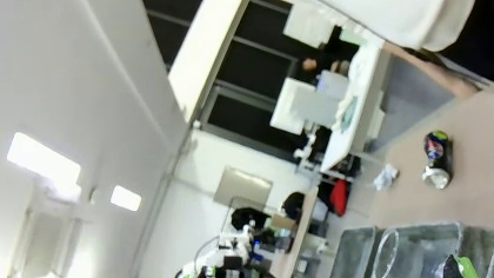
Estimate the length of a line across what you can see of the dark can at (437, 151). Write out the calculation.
Physical span ≈ 11.2 cm
Edges: (437, 131), (437, 187)
Span in the image = 187 − 131 = 56 px
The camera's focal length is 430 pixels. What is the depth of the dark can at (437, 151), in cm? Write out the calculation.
Depth = focal length × physical span / span in the image = 430 × 11.2 / 56 = 86.0 cm
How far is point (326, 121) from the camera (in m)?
5.642
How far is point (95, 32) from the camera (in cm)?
270.8
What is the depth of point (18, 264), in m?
2.387
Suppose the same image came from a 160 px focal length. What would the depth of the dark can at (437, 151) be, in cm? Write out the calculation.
Depth = focal length × physical span / span in the image = 160 × 11.2 / 56 = 32.0 cm
